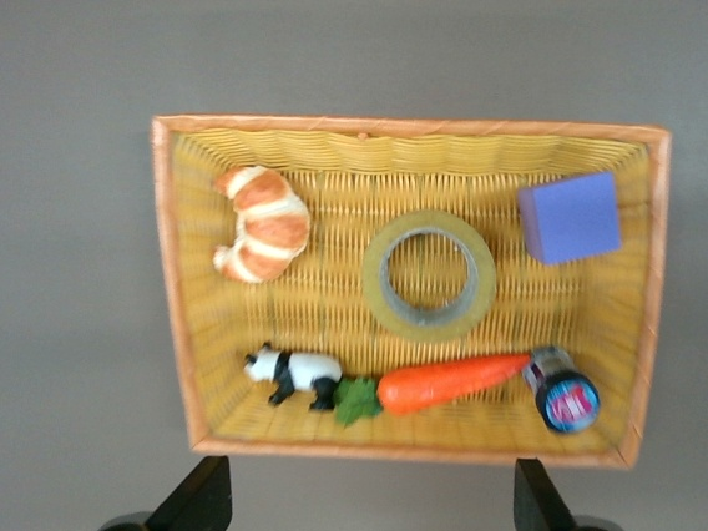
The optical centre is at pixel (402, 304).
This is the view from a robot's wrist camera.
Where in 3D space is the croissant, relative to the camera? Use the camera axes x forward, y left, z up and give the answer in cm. [39.1, 10.6, 6.4]
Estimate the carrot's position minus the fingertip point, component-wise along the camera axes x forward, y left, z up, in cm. [27.7, -1.5, -1.5]
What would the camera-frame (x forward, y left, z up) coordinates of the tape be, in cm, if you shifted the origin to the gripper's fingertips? [24.6, -4.8, 4.6]
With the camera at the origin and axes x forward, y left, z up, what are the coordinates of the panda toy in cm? [43.9, 7.8, -6.2]
